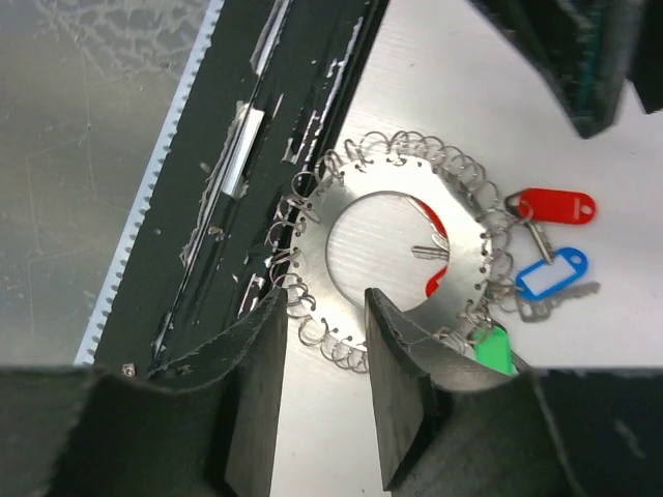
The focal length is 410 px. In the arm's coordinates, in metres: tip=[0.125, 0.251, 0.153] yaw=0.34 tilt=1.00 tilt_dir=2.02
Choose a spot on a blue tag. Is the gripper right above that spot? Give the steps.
Blue tag: pixel (537, 282)
Going straight down, the gripper lands at: (361, 292)
Offset right in the image ≈ 0.117 m
Offset up in the image ≈ 0.006 m
Image right, in the arm's axes = (cos(yaw), sin(yaw)) = (cos(0.34), sin(0.34)) = (0.943, 0.333)
Image up, in the arm's axes = (-sin(yaw), cos(yaw)) = (-0.333, 0.943)
Move = offset right × image right + offset up × image up = 0.117 × (0.943, 0.333) + 0.006 × (-0.333, 0.943) = (0.108, 0.045) m
Target = tip + move = (0.125, 0.251) + (0.108, 0.045) = (0.233, 0.296) m
Length of the move = √(0.108² + 0.045²) = 0.117 m
Lined up (within 0.02 m)? 0.117 ≥ 0.02, so no
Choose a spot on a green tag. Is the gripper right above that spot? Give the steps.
Green tag: pixel (491, 352)
Going straight down, the gripper lands at: (361, 292)
Offset right in the image ≈ 0.086 m
Offset up in the image ≈ -0.040 m
Image right, in the arm's axes = (cos(yaw), sin(yaw)) = (cos(0.34), sin(0.34)) = (0.943, 0.333)
Image up, in the arm's axes = (-sin(yaw), cos(yaw)) = (-0.333, 0.943)
Move = offset right × image right + offset up × image up = 0.086 × (0.943, 0.333) + (-0.040) × (-0.333, 0.943) = (0.094, -0.009) m
Target = tip + move = (0.125, 0.251) + (0.094, -0.009) = (0.219, 0.242) m
Length of the move = √(0.094² + (-0.009)²) = 0.094 m
Lined up (within 0.02 m)? 0.094 ≥ 0.02, so no
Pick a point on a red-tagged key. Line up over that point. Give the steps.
Red-tagged key: pixel (537, 204)
Going straight down, the gripper lands at: (361, 292)
Offset right in the image ≈ 0.118 m
Offset up in the image ≈ 0.059 m
Image right, in the arm's axes = (cos(yaw), sin(yaw)) = (cos(0.34), sin(0.34)) = (0.943, 0.333)
Image up, in the arm's axes = (-sin(yaw), cos(yaw)) = (-0.333, 0.943)
Move = offset right × image right + offset up × image up = 0.118 × (0.943, 0.333) + 0.059 × (-0.333, 0.943) = (0.092, 0.095) m
Target = tip + move = (0.125, 0.251) + (0.092, 0.095) = (0.217, 0.346) m
Length of the move = √(0.092² + 0.095²) = 0.132 m
Lined up already (within 0.02 m)? 0.132 ≥ 0.02, so no
